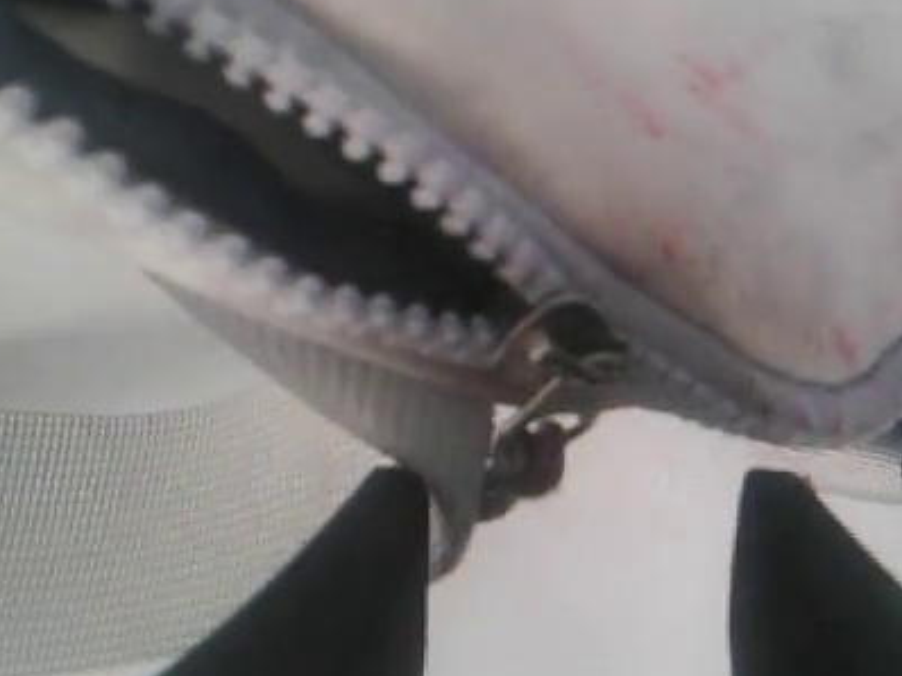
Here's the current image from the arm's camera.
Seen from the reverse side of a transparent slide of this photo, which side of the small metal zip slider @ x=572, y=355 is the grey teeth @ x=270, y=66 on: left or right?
Right
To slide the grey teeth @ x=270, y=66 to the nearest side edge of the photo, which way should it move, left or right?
Left
